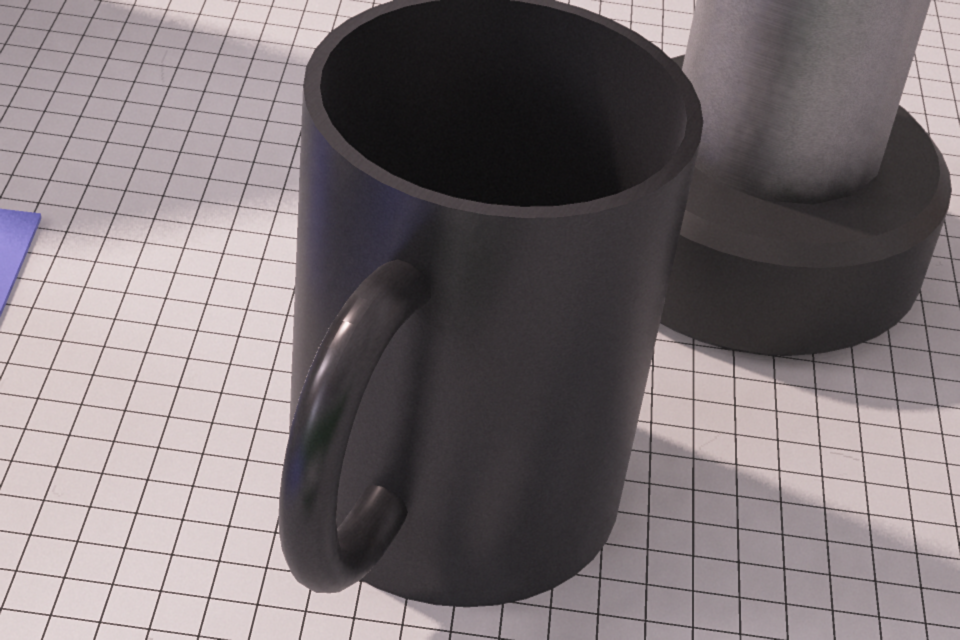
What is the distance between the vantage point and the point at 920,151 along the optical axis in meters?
0.432

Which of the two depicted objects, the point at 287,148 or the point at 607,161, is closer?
the point at 607,161

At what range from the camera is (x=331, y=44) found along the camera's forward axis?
12.68 inches

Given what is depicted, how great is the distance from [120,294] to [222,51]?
0.110 metres

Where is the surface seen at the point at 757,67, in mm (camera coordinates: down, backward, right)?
(-56, -390, 62)

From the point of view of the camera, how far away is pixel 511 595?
35.4cm

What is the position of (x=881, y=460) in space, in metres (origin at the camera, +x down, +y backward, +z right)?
(0.032, -0.398, 0.092)

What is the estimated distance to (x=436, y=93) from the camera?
13.87 inches

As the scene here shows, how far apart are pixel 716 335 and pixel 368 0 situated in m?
0.175

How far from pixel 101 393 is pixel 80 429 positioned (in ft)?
0.039

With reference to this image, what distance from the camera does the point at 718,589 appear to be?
0.364 m

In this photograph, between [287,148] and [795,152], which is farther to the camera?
[287,148]

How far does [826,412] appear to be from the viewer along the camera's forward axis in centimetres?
40.8

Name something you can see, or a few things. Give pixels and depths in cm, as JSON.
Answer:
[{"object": "mug", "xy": [477, 292], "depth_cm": 29.9}]

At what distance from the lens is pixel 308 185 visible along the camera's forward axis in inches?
12.34

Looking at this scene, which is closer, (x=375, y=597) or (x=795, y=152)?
(x=375, y=597)

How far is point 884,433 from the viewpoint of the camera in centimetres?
40.5

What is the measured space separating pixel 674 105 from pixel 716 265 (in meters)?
0.084
